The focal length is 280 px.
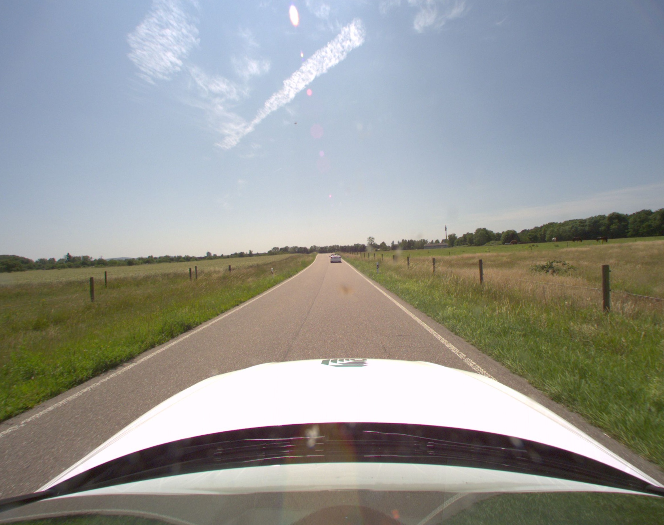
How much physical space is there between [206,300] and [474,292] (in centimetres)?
990

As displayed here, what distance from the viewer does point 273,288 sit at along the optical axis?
50.3ft

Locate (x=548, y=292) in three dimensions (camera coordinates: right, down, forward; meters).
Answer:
(6.37, 0.87, 8.07)

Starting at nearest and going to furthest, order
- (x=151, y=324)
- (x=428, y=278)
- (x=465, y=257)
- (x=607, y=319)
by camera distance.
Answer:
(x=607, y=319), (x=151, y=324), (x=428, y=278), (x=465, y=257)

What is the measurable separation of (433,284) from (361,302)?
3.36 m

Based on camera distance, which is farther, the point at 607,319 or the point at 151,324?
the point at 151,324

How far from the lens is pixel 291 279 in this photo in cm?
2060

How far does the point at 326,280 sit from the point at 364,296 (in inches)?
284

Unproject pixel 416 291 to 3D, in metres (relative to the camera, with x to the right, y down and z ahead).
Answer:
(3.17, 1.07, 10.35)

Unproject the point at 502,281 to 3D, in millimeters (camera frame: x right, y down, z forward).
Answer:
(6580, 713, 10614)

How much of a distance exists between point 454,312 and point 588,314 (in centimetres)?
275

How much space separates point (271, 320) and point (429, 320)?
380 cm

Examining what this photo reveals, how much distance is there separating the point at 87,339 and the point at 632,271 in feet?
69.5

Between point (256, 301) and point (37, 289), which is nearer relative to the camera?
point (256, 301)

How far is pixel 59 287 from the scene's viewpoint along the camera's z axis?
78.5 feet

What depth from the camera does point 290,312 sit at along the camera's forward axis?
25.6 ft

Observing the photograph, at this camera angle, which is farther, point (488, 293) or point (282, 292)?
point (282, 292)

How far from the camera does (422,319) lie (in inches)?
258

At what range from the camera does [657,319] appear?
201 inches

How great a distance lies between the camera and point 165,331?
21.1 ft

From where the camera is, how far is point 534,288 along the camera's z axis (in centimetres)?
938

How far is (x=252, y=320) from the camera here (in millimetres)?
7359

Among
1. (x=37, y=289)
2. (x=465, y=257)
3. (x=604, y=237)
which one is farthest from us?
(x=604, y=237)
